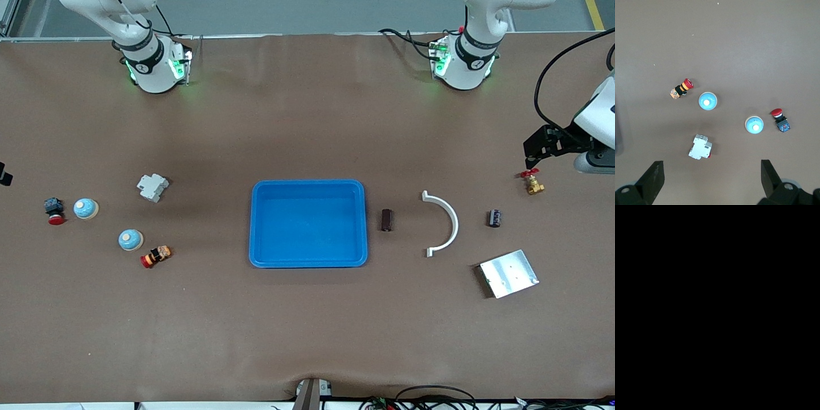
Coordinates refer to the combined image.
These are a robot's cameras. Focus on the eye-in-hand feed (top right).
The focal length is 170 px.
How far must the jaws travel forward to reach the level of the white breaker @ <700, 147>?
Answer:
~39.9 centimeters
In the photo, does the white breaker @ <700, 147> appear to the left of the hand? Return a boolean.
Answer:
True
